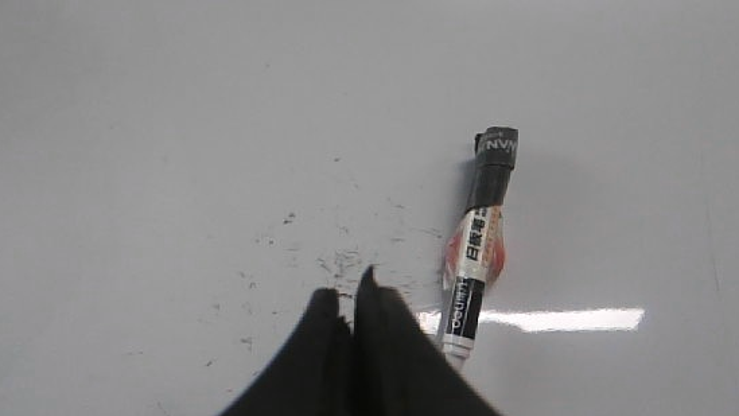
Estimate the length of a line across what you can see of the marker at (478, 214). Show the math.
Real size ≈ 11.5 cm
Edges: (462, 361), (488, 129)
Apparent size = sqrt((488 - 462)^2 + (361 - 129)^2) = 233 px
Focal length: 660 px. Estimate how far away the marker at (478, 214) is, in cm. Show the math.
Depth = focal length * real size / apparent size = 660 * 11.5 / 233 = 32.6 cm
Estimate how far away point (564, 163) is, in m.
0.355
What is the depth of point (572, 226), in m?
0.346
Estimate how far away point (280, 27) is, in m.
0.382
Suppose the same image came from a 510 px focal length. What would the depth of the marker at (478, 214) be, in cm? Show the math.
Depth = focal length * real size / apparent size = 510 * 11.5 / 233 = 25.2 cm
